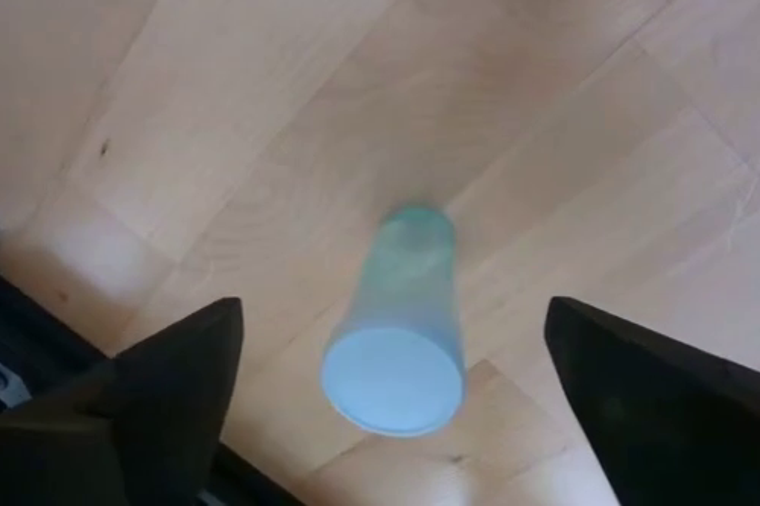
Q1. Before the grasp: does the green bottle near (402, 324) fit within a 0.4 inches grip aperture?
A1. No

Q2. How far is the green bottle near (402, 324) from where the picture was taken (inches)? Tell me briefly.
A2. The green bottle near (402, 324) has a depth from the camera of 3.4 inches.

